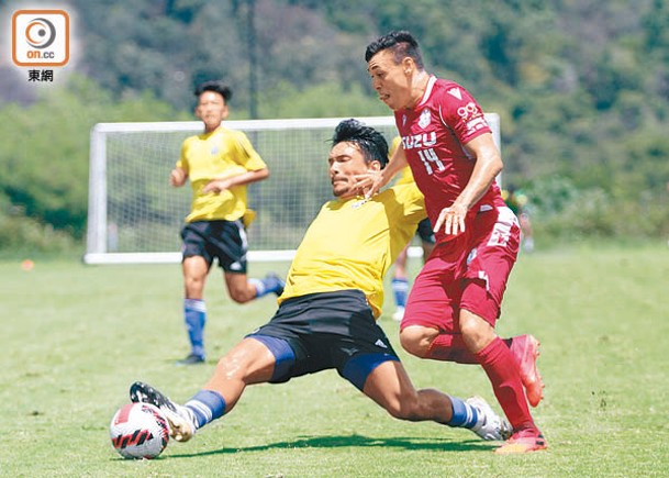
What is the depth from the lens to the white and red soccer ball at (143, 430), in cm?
1263.3
